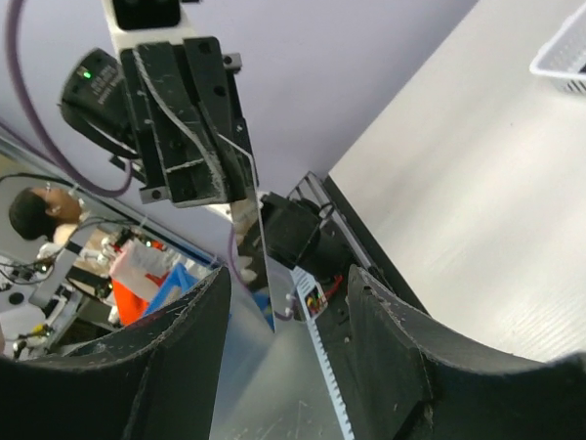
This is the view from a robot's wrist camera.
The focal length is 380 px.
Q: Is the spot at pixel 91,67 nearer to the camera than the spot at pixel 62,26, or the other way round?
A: the spot at pixel 91,67
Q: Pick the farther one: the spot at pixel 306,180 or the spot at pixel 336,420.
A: the spot at pixel 306,180
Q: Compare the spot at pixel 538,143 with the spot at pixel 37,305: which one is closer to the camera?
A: the spot at pixel 538,143
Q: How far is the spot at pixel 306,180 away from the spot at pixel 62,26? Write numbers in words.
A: twenty inches
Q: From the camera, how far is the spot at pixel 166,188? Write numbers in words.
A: ten inches
